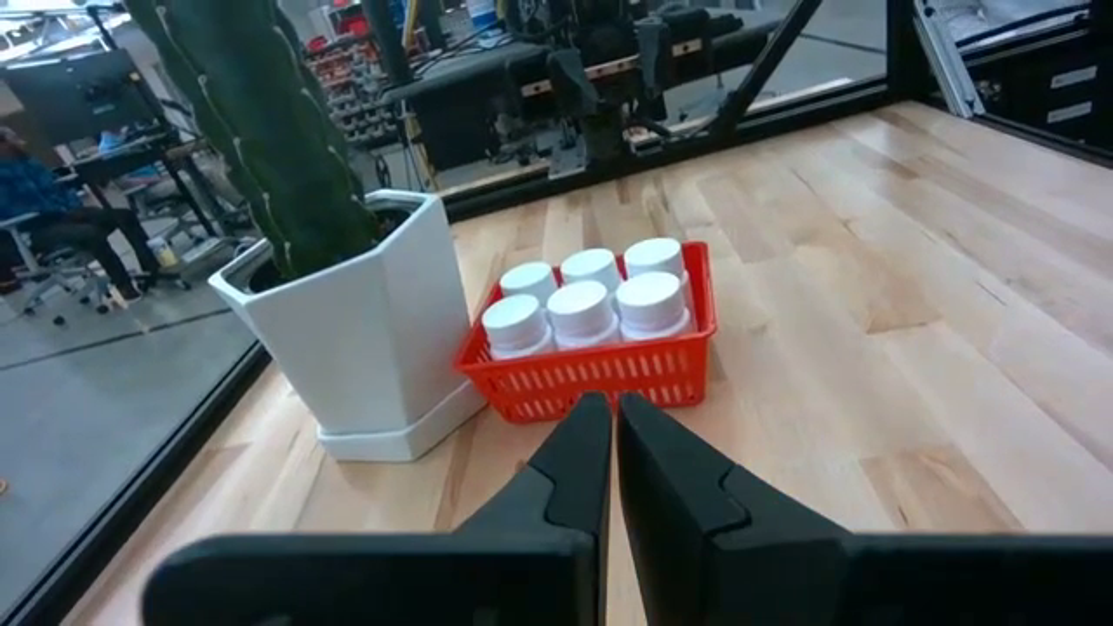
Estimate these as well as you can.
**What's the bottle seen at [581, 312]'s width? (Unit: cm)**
3.8 centimeters

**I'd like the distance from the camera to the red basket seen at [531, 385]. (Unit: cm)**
35.8 centimeters

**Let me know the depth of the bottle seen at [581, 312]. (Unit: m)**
0.346 meters

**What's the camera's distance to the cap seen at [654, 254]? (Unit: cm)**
38.0 centimeters

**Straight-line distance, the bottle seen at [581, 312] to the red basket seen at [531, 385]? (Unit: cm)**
5.7 centimeters

